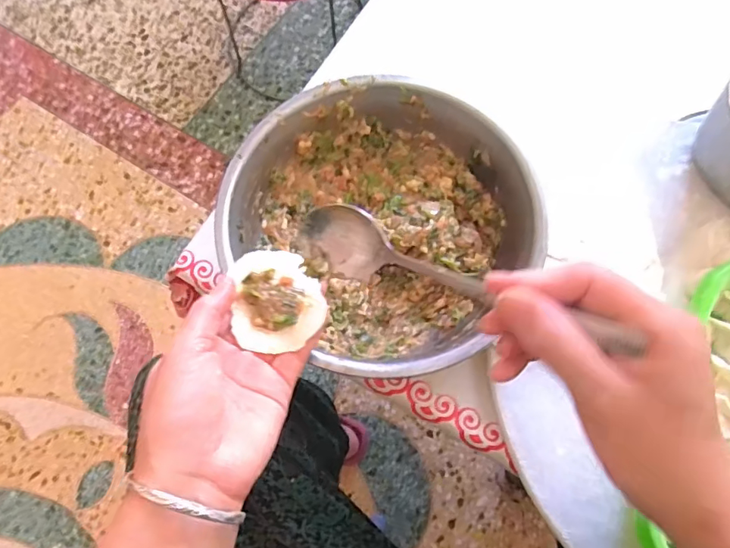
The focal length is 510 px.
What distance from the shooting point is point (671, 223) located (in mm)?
437

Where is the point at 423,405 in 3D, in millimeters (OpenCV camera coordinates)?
(47, 105, 408)

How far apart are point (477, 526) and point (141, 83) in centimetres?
125.0

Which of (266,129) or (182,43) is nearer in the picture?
(266,129)

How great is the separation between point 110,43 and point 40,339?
769 mm

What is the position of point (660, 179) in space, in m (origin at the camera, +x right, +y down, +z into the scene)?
(0.262, -0.083, 0.451)

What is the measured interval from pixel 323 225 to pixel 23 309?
40.69 inches

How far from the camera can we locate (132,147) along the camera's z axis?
1.21 m

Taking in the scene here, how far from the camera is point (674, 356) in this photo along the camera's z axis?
0.20 m

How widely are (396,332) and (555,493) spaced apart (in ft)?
0.54

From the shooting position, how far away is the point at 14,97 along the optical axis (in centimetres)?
125.6

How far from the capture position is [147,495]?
244mm

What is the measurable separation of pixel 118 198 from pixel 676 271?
1.13 metres

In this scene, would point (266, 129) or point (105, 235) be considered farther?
point (105, 235)

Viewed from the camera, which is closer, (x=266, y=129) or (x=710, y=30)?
(x=266, y=129)

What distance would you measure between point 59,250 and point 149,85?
46.2 centimetres

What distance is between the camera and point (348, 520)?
0.49 meters

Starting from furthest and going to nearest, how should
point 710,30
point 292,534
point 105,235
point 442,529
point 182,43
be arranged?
point 182,43 > point 105,235 > point 442,529 > point 710,30 > point 292,534

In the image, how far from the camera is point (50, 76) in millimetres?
1274

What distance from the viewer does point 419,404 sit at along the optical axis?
16.10 inches

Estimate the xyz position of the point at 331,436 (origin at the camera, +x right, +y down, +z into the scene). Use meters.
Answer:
(-0.049, 0.237, 0.744)

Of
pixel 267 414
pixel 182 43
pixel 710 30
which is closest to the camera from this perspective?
pixel 267 414

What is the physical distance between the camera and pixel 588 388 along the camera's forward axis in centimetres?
21.6
